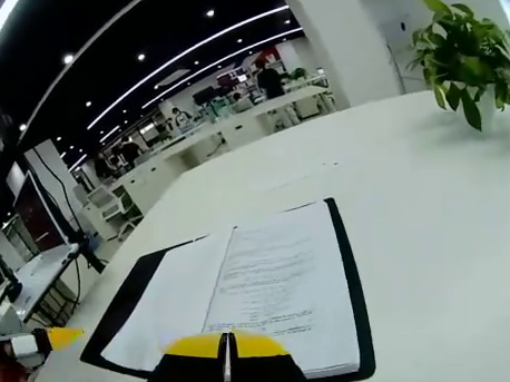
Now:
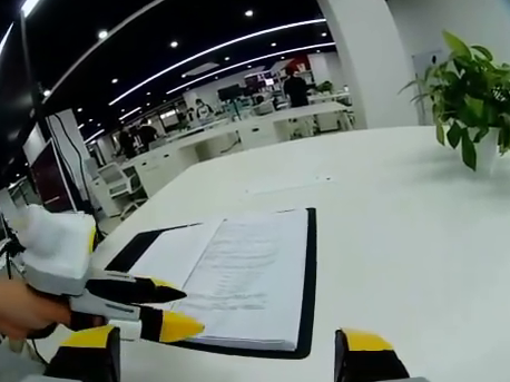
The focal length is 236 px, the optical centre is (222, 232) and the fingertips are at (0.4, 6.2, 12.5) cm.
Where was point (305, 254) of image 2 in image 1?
[340, 253]
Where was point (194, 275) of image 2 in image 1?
[216, 300]
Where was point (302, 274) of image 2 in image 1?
[343, 278]
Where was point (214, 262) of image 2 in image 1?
[236, 280]
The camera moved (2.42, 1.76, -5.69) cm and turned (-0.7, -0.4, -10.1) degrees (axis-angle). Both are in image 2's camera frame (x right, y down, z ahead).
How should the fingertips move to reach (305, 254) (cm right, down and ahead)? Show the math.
Same point in image 1: (340, 253)
Lens distortion: too large to triangulate
Depth by eye ≈ 33.4 cm
Right of the camera ≈ 12.3 cm
Down from the camera ≈ 3.3 cm
From the fingertips = (right, down, depth) − fingertips = (12.3, 3.3, 33.4) − (0.4, 6.2, 12.5) = (11.9, -2.9, 20.9) cm
Between the fingers? no
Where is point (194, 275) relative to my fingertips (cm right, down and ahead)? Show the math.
Same point in image 1: (216, 300)
Lens distortion: small
With the camera's turn undone = (216, 300) rotated by (0.7, 0.4, 10.1) degrees = (206, 295)
Parallax in y = 295 − 275 = 20 px
Pixels from centre = 295 − 232 = 63 px
Depth = (focal length × move down − pixels from centre × move ahead) ÷ parallax = (236 × 1.76 − 63 × (-5.69)) ÷ 20 = (415.36 − (-358.47)) ÷ 20 = 773.83 ÷ 20 = 38.7 cm
Right of the camera ≈ -4.7 cm
Down from the camera ≈ 7.2 cm
From the fingertips = (right, down, depth) − fingertips = (-4.7, 7.2, 38.7) − (0.4, 6.2, 12.5) = (-5.1, 1.0, 26.2) cm
Between the fingers? no
